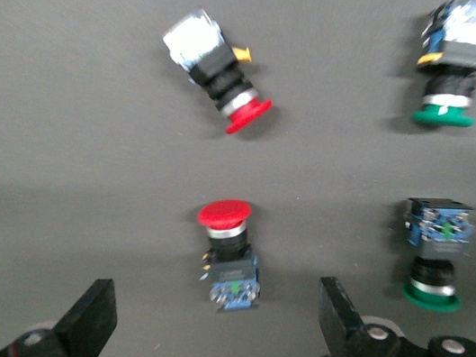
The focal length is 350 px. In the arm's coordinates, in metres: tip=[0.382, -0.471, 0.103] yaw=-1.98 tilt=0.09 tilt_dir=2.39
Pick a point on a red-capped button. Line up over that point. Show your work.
Red-capped button: pixel (226, 214)
Where the gripper would land: (229, 236)
Gap right in the picture ~ -0.002 m
Gap up in the picture ~ 0.015 m
Picture right, in the arm's axes = (cos(yaw), sin(yaw)) = (cos(-1.98), sin(-1.98)) = (-0.398, -0.917)
Picture up, in the arm's axes = (-sin(yaw), cos(yaw)) = (0.917, -0.398)
Move = gap right * picture right + gap up * picture up = -0.002 * (-0.398, -0.917) + 0.015 * (0.917, -0.398) = (0.015, -0.004) m
Target = tip + move = (0.382, -0.471) + (0.015, -0.004) = (0.397, -0.475) m
Length of the move = sqrt(0.015**2 + (-0.004)**2) = 0.016 m
Lined up before the move (within 0.02 m)? 0.016 < 0.02, so yes
